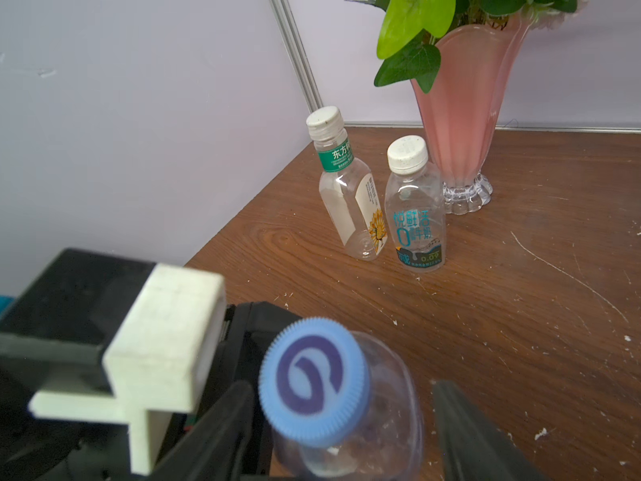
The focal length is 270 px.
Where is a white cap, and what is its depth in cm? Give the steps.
Location: (407, 151)
Endpoints: (388, 159), (426, 150)
Size in the image = sqrt((426 - 388)**2 + (159 - 150)**2) = 39 px
Physical size ~ 3.9 cm
Distance from the camera = focal length * physical size / size in the image = 270 * 3.9 / 39 = 27.0 cm
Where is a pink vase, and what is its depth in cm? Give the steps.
Location: (460, 104)
Endpoints: (416, 98), (497, 116)
Size in the image = sqrt((497 - 416)**2 + (116 - 98)**2) = 83 px
Physical size ~ 10.1 cm
Distance from the camera = focal length * physical size / size in the image = 270 * 10.1 / 83 = 32.9 cm
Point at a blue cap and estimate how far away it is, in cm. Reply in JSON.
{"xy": [314, 374], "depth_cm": 7.3}
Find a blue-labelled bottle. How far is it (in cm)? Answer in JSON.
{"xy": [335, 358], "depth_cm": 7.3}
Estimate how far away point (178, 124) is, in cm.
54.4
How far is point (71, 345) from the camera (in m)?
0.066
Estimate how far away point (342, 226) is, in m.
0.383
